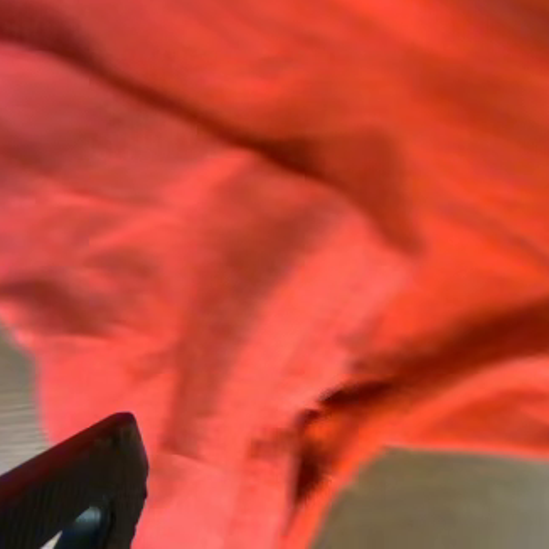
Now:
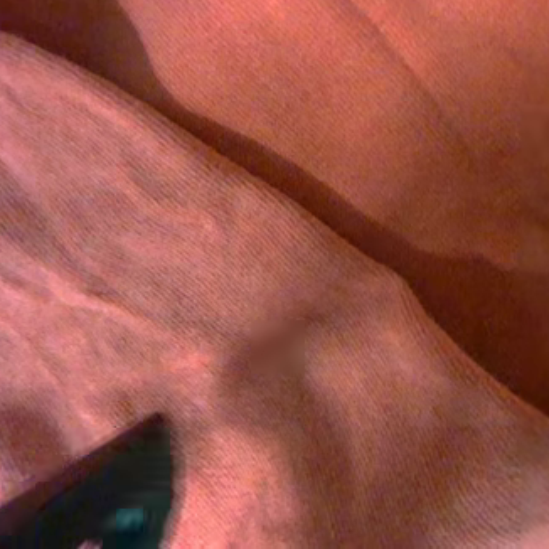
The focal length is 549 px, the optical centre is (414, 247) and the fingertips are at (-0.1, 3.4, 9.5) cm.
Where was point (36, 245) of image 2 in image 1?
[40, 167]
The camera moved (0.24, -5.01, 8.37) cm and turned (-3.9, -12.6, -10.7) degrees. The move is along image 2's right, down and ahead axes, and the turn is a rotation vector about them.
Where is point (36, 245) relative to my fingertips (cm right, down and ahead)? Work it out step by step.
Same point in image 1: (40, 167)
Lens distortion: small
With the camera's turn undone = (40, 167) rotated by (3.9, 12.6, 10.7) degrees = (213, 88)
Shift in x = 213 − 36 = 177 px
Pixels from centre = 213 − 414 = -201 px
Depth = (focal length × move right − pixels from centre × move ahead) / shift = (549 × 0.24 − (-201) × 8.37) / 177 = (131.76 − (-1682.37)) / 177 = 1814.13 / 177 = 10.2 cm
Right of the camera = (x − centre x) × depth / focal length = (36 − 414) × 10.2 / 549 = -7.0 cm
Down from the camera = (y − centre y) × depth / focal length = (245 − 247) × 10.2 / 549 = 0.0 cm
Offset = (right, down, depth) − fingertips = (-7.0, 0.0, 10.2) − (-0.1, 3.4, 9.5) = (-6.9, -3.4, 0.7) cm
Would closing now pinch that exact spot? no
